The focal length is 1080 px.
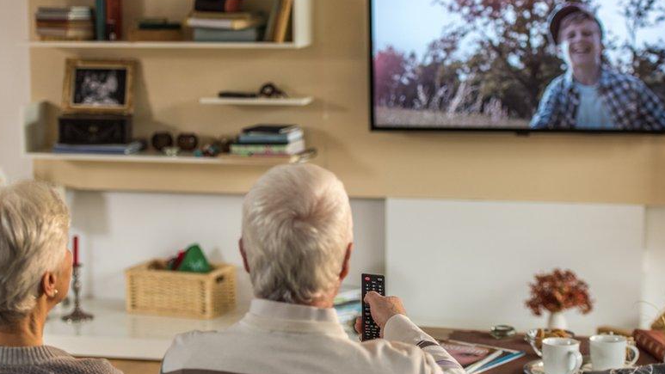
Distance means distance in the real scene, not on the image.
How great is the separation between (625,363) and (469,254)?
197 cm

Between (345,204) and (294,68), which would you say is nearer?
(345,204)

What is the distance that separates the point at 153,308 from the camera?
506 cm

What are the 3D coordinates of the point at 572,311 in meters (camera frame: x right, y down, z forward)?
(1.05, 0.55, 4.72)

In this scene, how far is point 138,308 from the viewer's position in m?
5.09

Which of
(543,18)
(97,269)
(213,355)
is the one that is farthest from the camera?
(97,269)

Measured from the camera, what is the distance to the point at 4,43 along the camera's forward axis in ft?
17.2

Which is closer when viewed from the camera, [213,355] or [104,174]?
[213,355]

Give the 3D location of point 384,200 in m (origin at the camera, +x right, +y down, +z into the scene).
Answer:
(0.24, 0.06, 4.95)

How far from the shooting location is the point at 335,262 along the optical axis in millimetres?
1946

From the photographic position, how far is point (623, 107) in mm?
4468

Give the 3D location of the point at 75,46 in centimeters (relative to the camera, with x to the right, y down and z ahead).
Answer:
(-118, -64, 495)

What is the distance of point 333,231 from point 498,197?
9.63 feet

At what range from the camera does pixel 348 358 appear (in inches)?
74.3

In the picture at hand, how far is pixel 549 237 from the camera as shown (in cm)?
474

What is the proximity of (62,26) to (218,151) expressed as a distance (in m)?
0.92

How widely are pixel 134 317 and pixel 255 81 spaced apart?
1.23 m

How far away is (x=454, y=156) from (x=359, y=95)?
508 millimetres

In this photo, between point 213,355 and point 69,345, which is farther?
point 69,345

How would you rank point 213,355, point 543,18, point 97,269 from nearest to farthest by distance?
1. point 213,355
2. point 543,18
3. point 97,269

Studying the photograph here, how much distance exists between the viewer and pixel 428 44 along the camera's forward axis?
15.2ft

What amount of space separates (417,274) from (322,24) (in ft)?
3.97

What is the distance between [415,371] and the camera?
189 cm
